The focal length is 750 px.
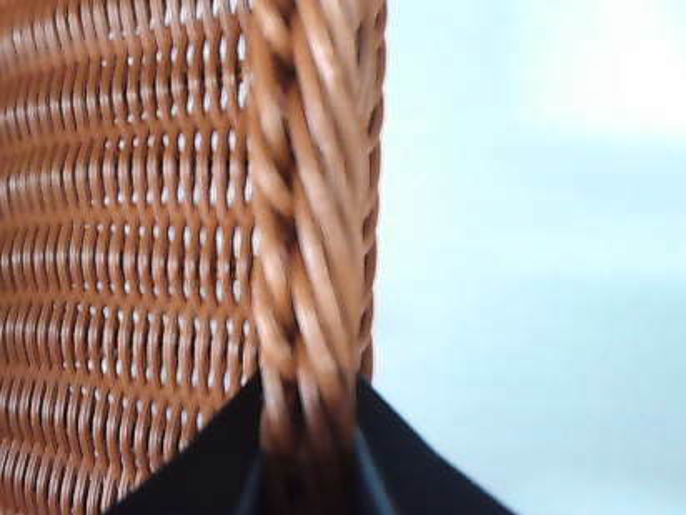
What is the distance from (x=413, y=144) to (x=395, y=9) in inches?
2.59

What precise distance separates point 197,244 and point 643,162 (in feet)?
0.562

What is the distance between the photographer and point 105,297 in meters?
0.222

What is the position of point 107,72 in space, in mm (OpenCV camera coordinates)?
(-71, -56, 222)

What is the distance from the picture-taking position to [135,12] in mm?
215

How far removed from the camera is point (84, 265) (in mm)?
227

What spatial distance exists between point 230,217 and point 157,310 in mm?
37

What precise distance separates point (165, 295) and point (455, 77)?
16.5cm

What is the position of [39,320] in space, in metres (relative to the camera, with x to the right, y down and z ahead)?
(-0.098, 0.020, 0.238)

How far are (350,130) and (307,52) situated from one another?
0.013 meters

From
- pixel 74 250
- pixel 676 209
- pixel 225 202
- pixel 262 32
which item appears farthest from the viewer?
pixel 676 209

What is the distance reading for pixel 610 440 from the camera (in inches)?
10.25

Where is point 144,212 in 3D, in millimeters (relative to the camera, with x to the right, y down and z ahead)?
(-57, -13, 214)

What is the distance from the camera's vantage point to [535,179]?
0.955ft

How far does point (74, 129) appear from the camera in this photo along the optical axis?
0.230 metres

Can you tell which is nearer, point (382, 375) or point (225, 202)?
point (225, 202)

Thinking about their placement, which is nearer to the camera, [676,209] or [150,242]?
[150,242]

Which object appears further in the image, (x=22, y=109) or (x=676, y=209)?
(x=676, y=209)

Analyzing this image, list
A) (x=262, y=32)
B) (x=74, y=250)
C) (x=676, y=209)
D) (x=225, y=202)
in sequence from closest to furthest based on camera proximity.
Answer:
(x=262, y=32)
(x=225, y=202)
(x=74, y=250)
(x=676, y=209)

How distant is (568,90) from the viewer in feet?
0.972

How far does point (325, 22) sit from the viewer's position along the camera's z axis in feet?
0.359

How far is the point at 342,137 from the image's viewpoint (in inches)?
4.41

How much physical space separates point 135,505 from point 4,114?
0.203 m
